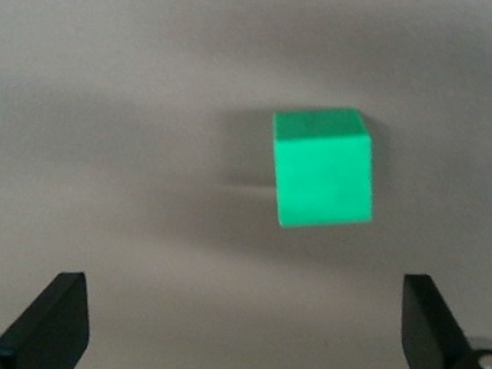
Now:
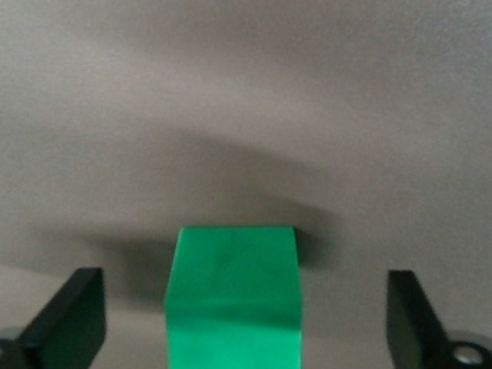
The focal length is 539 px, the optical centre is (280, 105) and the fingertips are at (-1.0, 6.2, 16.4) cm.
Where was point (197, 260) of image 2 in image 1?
[289, 127]
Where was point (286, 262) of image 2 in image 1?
[355, 122]
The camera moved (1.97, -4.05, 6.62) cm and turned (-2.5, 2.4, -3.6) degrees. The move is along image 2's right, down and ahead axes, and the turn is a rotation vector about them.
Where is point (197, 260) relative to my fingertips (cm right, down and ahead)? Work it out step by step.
Same point in image 1: (289, 127)
Lens distortion: small
Corrected for the turn = (289, 127) rotated by (2.5, -2.4, 3.6) degrees = (266, 103)
Shift in y = 103 - 260 = -157 px
Pixels from centre = 103 - 105 = -2 px
Depth = (focal length * move down - pixels from centre * move ahead) / shift = (539 * (-4.05) - (-2) * 6.62) / (-157) = (-2182.95 - (-13.24)) / (-157) = -2169.71 / (-157) = 13.8 cm
Right of the camera = (x - centre x) * depth / focal length = (197 - 280) * 13.8 / 539 = -2.1 cm
Down from the camera = (y - centre y) * depth / focal length = (260 - 105) * 13.8 / 539 = 4.0 cm
From the fingertips = (right, down, depth) - fingertips = (-2.1, 4.0, 13.8) - (-1.0, 6.2, 16.4) = (-1.1, -2.2, -2.6) cm
Would the fingertips close on that exact spot? no
